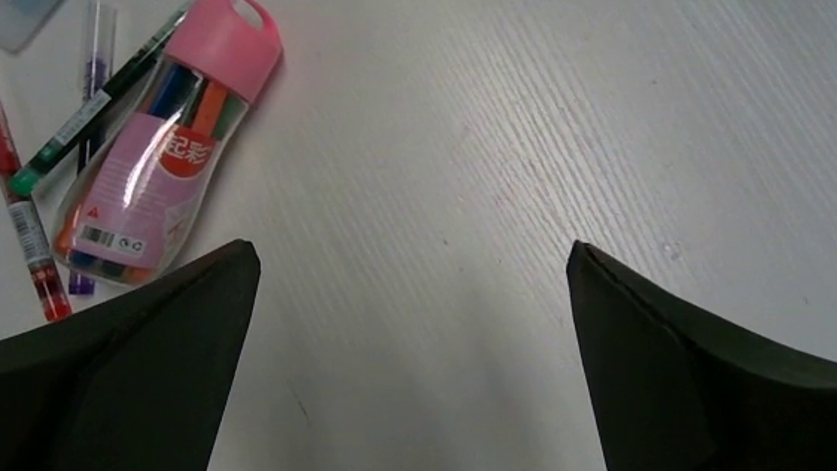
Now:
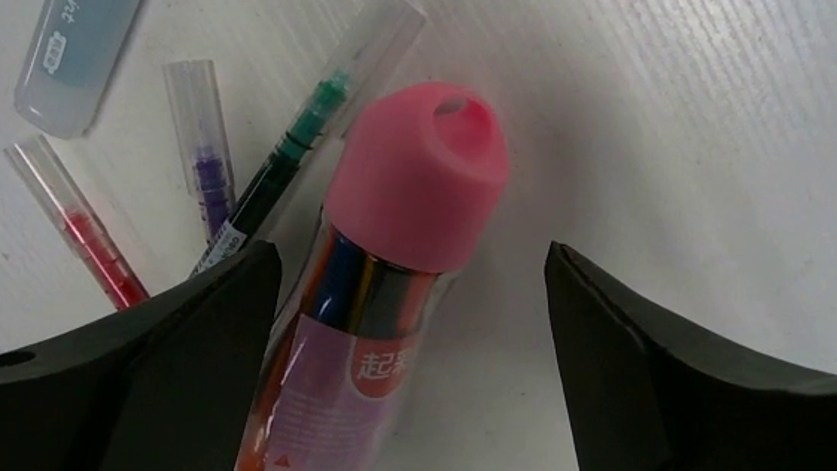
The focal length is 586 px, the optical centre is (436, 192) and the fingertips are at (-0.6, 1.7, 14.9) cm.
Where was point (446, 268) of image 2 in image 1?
[240, 88]
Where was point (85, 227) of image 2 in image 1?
out of view
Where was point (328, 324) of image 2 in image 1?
[153, 115]
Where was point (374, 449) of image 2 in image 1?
[168, 223]
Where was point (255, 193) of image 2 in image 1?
[122, 71]
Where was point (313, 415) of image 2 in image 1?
[123, 176]
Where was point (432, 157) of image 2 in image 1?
[237, 15]
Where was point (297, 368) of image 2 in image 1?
[119, 144]
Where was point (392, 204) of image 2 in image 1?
[208, 37]
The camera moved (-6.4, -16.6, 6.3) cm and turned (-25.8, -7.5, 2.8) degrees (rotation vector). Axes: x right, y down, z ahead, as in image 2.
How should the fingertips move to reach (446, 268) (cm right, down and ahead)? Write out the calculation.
Match in image 1: (240, 88)
Lens distortion: small
Without the rotation = (240, 88) rotated by (25.8, 7.5, -2.8) degrees = (280, -210)
Disparity in y = -210 - 268 = -478 px
Pixels from centre = -210 - 192 = -402 px
Depth = (focal length * move down - pixels from centre * move ahead) / disparity = (586 * (-16.6) - (-402) * 6.3) / (-478) = (-9727.6 - (-2532.6)) / (-478) = -7195 / (-478) = 15.1 cm
Right of the camera = (x - centre x) * depth / focal length = (446 - 436) * 15.1 / 586 = 0.3 cm
Down from the camera = (y - centre y) * depth / focal length = (268 - 192) * 15.1 / 586 = 2.0 cm
From the fingertips = (right, down, depth) - fingertips = (0.3, 2.0, 15.1) - (-0.6, 1.7, 14.9) = (0.9, 0.3, 0.2) cm
Would closing now pinch that exact spot? yes
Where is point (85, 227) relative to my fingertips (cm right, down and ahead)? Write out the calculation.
Match in image 1: out of view, so can't triangulate
Estimated depth: about 20.1 cm
Right of the camera: about -12.2 cm
Down from the camera: about 1.2 cm
From the fingertips = (right, down, depth) - fingertips = (-12.2, 1.2, 20.1) - (-0.6, 1.7, 14.9) = (-11.6, -0.5, 5.2) cm
Would closing now pinch that exact spot? no
